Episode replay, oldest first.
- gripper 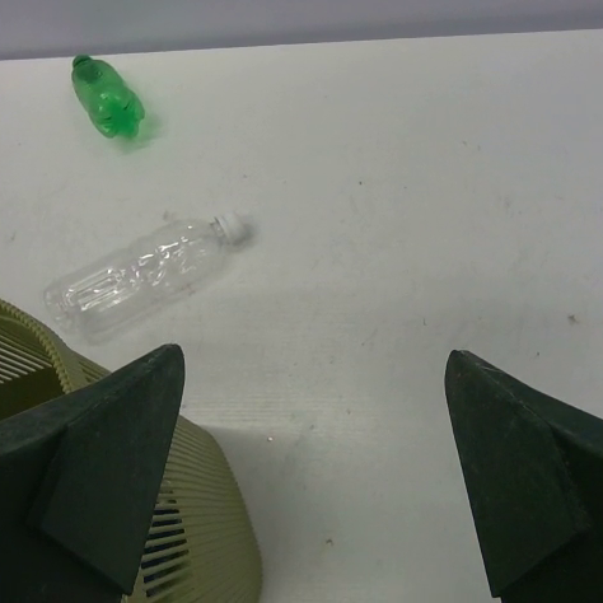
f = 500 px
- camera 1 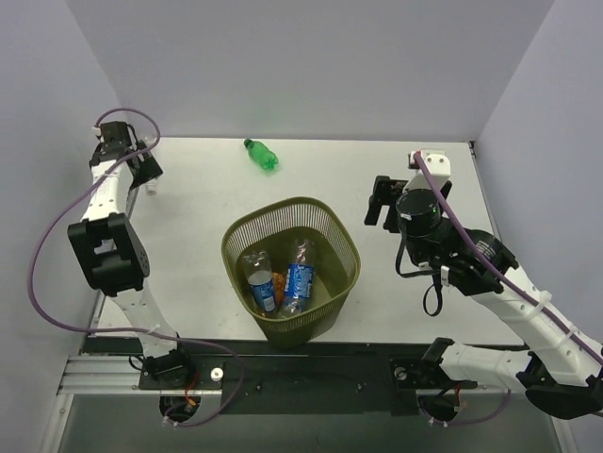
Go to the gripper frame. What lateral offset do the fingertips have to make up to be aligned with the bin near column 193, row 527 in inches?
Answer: 2.9 inches left.
